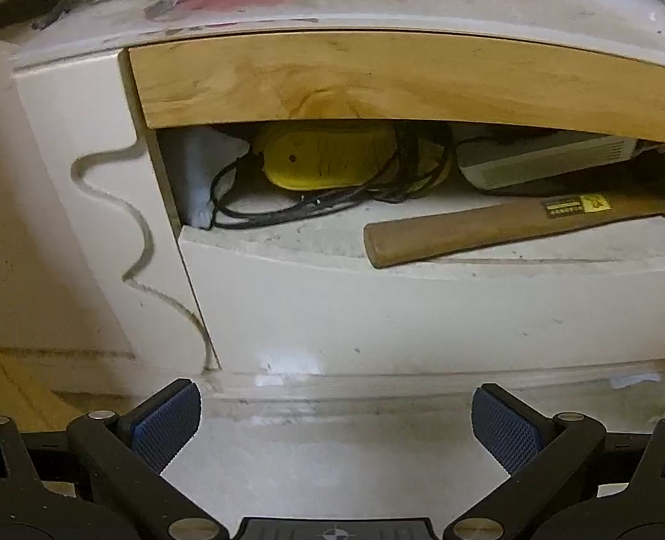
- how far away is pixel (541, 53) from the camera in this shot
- 20 centimetres
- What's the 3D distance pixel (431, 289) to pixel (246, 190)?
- 16 centimetres
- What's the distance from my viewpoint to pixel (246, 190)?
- 37 centimetres
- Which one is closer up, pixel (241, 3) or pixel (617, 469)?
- Pixel (617, 469)
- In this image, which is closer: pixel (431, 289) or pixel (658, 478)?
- Pixel (658, 478)
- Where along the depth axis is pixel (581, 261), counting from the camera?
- 32 centimetres
